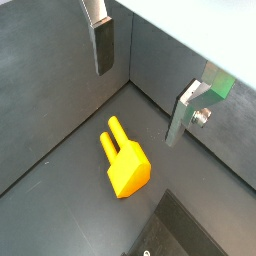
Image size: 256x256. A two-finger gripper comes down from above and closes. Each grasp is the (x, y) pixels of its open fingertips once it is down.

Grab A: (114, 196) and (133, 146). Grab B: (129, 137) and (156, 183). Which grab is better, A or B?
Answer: B

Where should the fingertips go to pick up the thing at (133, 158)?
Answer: [[117, 146], [145, 187]]

